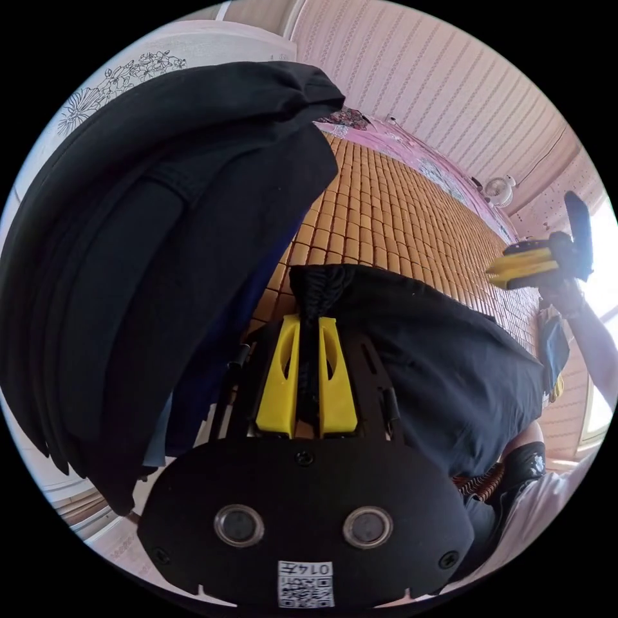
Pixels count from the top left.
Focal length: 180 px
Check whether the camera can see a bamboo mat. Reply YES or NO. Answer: YES.
